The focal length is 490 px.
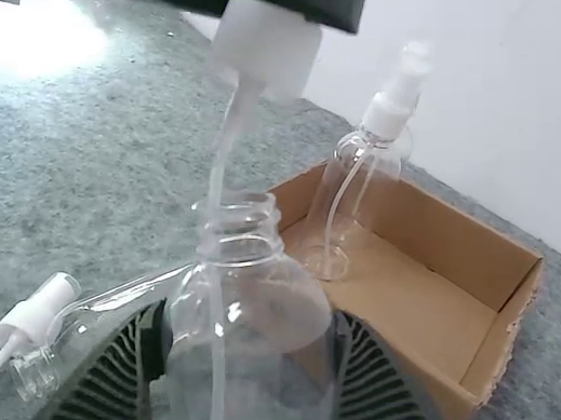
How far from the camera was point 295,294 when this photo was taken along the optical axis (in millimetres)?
125

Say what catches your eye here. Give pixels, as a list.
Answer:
- cardboard box (497, 317)
- clear open bottle (239, 317)

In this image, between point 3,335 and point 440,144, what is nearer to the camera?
point 3,335

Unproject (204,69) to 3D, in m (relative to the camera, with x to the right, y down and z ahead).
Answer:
(-0.095, -0.176, 0.614)

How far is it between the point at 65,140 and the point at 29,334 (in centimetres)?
20.5

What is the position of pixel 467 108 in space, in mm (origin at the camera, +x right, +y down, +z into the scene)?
(189, -103, 501)

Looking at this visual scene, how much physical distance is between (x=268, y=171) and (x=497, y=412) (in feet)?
0.869

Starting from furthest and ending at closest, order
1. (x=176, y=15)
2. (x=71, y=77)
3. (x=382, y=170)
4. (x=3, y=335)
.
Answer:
(x=176, y=15) → (x=71, y=77) → (x=382, y=170) → (x=3, y=335)

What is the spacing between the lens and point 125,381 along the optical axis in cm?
9.8

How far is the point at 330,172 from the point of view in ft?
1.062

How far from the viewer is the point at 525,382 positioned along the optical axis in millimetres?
312

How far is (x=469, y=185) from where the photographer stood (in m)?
0.522

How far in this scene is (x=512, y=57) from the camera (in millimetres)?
458

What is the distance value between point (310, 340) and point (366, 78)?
487 mm

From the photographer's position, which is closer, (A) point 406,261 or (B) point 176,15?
(A) point 406,261

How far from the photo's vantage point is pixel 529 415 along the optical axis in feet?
0.956

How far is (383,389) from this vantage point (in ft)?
0.319

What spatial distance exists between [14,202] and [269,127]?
28.0cm
